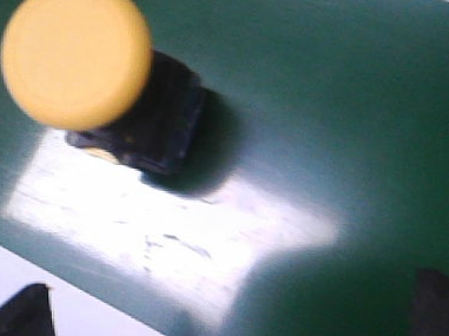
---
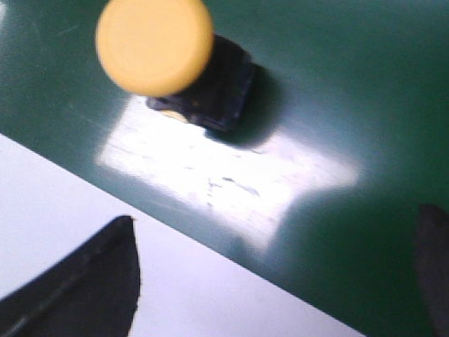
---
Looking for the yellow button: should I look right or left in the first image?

left

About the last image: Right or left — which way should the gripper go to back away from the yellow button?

right

